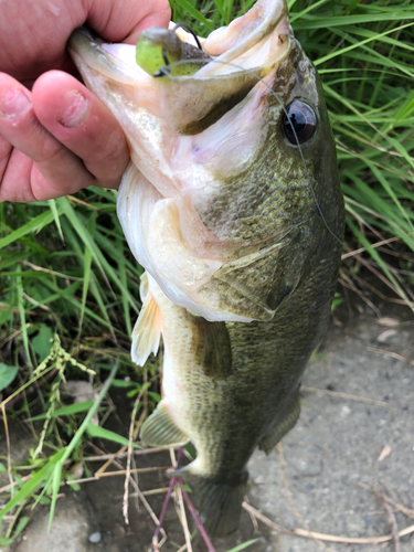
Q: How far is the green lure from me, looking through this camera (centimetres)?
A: It's 19.2 cm away.
